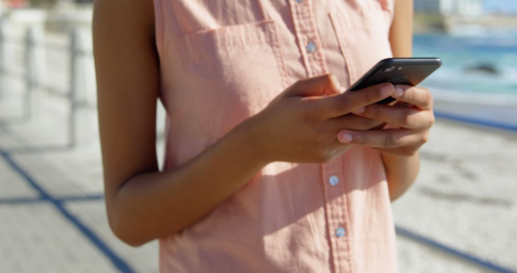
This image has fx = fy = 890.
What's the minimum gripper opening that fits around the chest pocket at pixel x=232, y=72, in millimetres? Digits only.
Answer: 124
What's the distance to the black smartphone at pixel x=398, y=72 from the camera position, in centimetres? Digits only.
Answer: 90.4
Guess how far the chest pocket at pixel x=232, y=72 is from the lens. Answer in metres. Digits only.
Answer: 0.999
